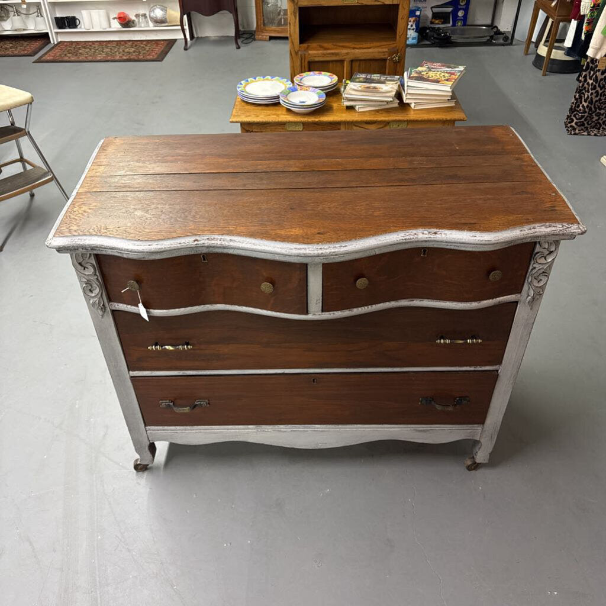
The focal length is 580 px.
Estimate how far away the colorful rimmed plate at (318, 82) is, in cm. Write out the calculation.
Endpoints: (295, 76), (337, 86)
Physical size ≈ 23.3 cm
Size in pixels = √((337 − 295)² + (86 − 76)²) = 43 px
Distance = focal length × physical size ÷ size in pixels = 580 × 23.3 ÷ 43 = 314.3 cm
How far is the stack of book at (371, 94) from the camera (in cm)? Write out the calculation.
Endpoints: (341, 91), (399, 93)
Physical size ≈ 28.5 cm
Size in pixels = √((399 − 341)² + (93 − 91)²) = 58 px
Distance = focal length × physical size ÷ size in pixels = 580 × 28.5 ÷ 58 = 285.0 cm
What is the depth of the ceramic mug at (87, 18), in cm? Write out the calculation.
Endpoints: (85, 10), (88, 30)
Physical size ≈ 21.0 cm
Size in pixels = √((88 − 85)² + (30 − 10)²) = 20 px
Distance = focal length × physical size ÷ size in pixels = 580 × 21.0 ÷ 20 = 609.0 cm
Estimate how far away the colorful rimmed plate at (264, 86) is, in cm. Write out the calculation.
Endpoints: (236, 89), (291, 85)
Physical size ≈ 28.9 cm
Size in pixels = √((291 − 236)² + (89 − 85)²) = 55 px
Distance = focal length × physical size ÷ size in pixels = 580 × 28.9 ÷ 55 = 304.8 cm
